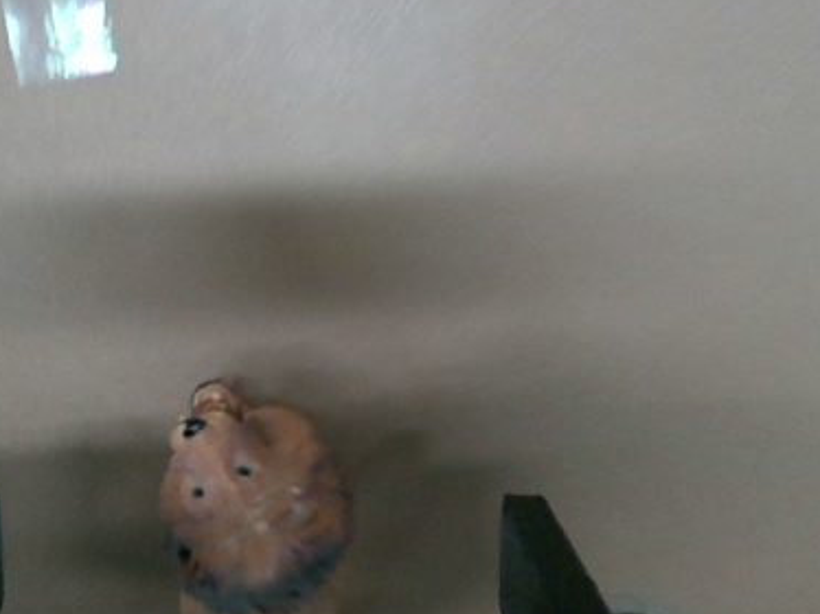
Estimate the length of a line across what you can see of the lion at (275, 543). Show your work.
Actual size ≈ 3.0 cm
Opposite edges: (169, 543), (347, 543)
Size in the image = 347 - 169 = 178 px
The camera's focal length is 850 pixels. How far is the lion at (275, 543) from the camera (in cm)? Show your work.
Distance from the camera = focal length · actual size / size in the image = 850 · 3.0 / 178 = 14.3 cm
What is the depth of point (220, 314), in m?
0.200
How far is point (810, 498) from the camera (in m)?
0.205
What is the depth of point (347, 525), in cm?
14.7
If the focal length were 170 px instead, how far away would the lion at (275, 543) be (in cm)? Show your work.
Distance from the camera = focal length · actual size / size in the image = 170 · 3.0 / 178 = 2.9 cm
